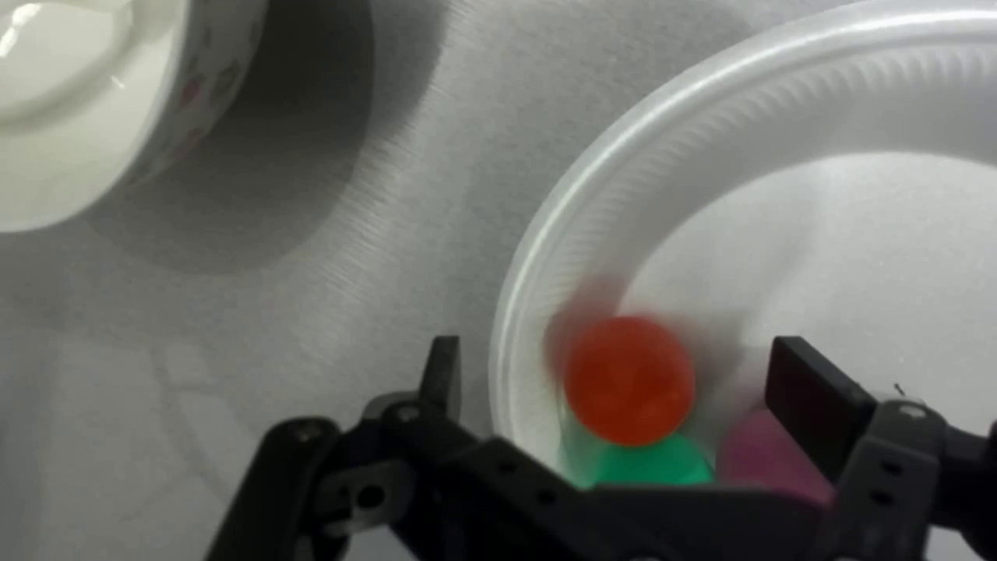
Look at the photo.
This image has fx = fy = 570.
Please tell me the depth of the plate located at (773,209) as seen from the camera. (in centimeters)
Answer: 17.0 cm.
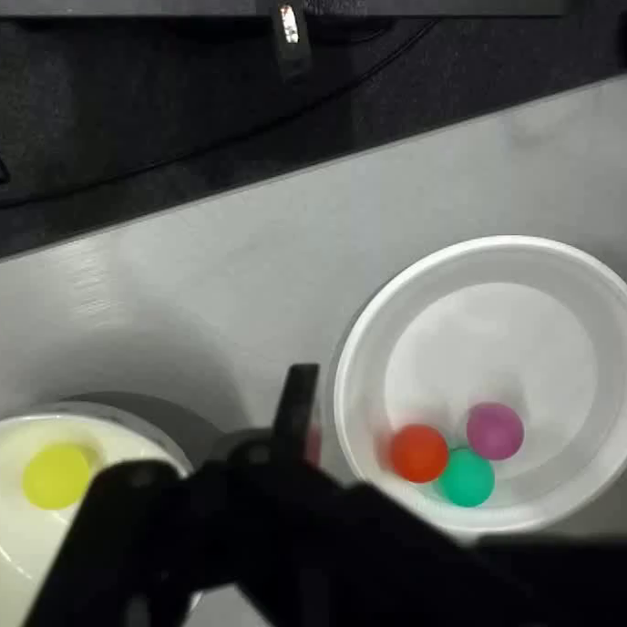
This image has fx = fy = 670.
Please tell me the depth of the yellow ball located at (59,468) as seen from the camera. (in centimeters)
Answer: 43.2 cm.
